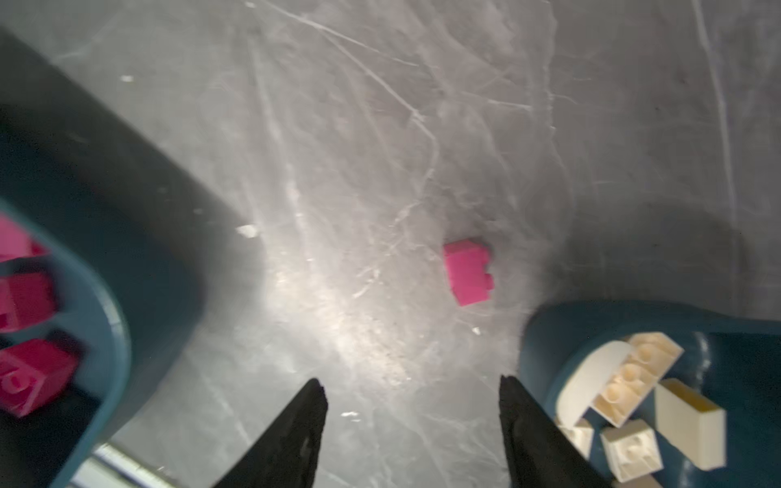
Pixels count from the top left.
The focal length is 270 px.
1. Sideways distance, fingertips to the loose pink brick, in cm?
3.8 centimetres to the right
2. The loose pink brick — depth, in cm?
16.3 centimetres
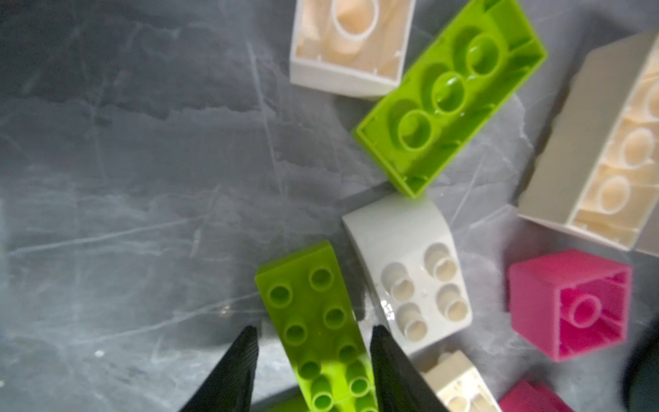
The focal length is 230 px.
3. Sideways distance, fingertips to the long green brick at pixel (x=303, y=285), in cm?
0.5 centimetres to the left
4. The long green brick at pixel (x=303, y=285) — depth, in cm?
8.8 centimetres
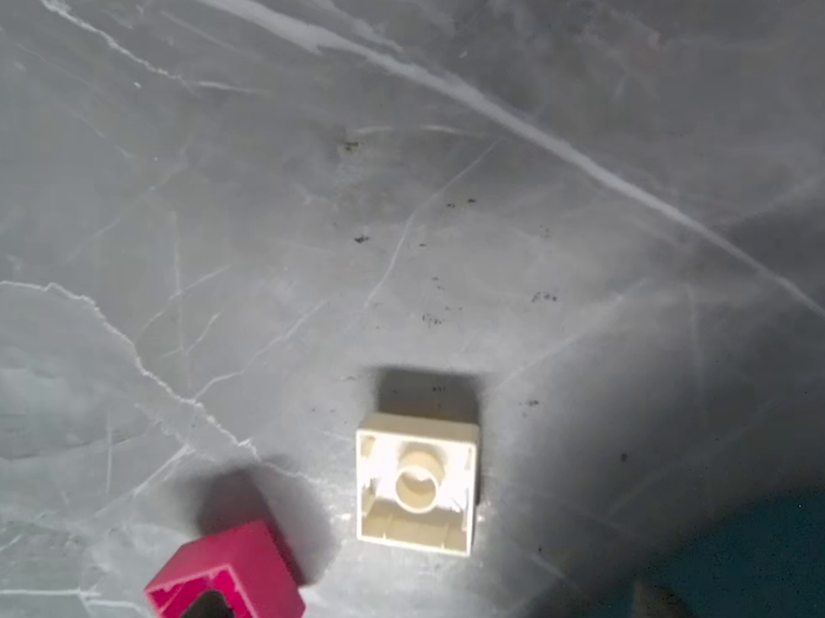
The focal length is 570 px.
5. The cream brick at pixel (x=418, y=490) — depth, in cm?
15.3 centimetres
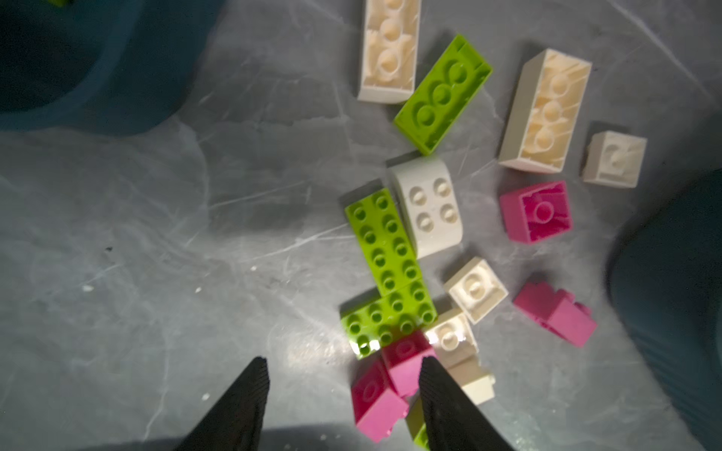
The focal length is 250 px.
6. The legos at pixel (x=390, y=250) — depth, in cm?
17.2 centimetres
